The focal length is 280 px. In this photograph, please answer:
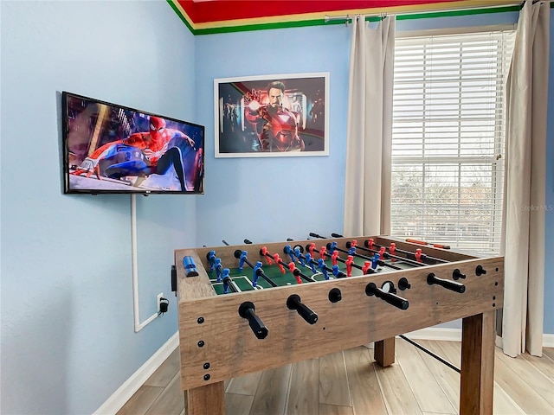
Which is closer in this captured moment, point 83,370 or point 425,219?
point 83,370

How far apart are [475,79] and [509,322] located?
1.85 meters

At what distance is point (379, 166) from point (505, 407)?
1.58 metres

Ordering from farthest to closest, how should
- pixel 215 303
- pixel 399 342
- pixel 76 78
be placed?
pixel 399 342, pixel 76 78, pixel 215 303

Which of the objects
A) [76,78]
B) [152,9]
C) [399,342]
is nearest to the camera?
[76,78]

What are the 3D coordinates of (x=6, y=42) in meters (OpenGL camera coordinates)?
(-0.94, 0.57, -0.98)

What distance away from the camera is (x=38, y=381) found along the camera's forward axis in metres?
1.09

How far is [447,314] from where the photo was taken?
118 cm

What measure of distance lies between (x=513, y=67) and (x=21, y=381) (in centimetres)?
328

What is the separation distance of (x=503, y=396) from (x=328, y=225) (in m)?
1.45

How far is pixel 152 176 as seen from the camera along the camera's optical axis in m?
1.60

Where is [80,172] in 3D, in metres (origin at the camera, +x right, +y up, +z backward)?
(-0.86, 0.15, -1.24)

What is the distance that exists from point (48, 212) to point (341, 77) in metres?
2.10

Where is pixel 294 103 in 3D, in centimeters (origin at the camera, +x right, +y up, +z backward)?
(14, 84, -228)

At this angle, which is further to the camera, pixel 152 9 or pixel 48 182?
pixel 152 9

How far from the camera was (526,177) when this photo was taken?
6.56 ft

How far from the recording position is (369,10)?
2160mm

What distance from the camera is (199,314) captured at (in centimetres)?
79

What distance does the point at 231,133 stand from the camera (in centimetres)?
235

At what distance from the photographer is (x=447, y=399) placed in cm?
156

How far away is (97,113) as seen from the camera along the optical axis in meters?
1.29

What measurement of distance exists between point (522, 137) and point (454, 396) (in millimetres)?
1758

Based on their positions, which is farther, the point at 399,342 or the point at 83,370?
the point at 399,342
